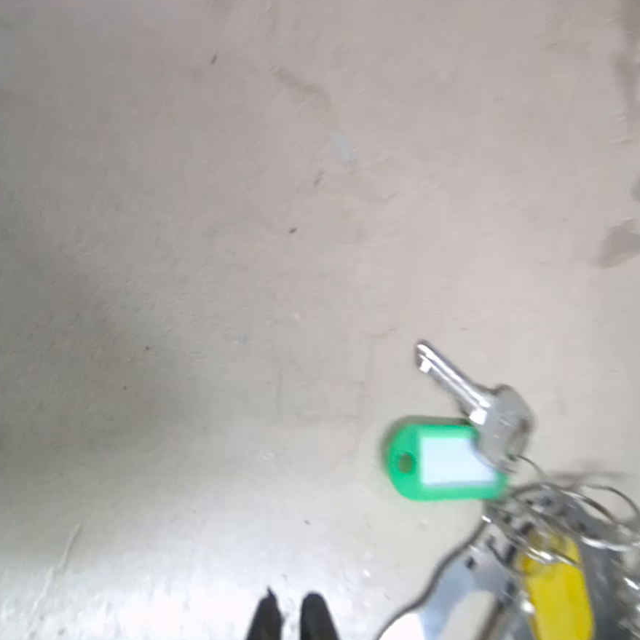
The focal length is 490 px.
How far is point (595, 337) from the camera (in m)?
0.184
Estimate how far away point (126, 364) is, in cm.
12.9
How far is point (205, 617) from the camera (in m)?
0.141
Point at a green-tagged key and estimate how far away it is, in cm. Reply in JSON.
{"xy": [437, 467], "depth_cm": 16.1}
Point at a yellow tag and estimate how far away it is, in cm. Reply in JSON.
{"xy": [563, 619], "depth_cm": 18.1}
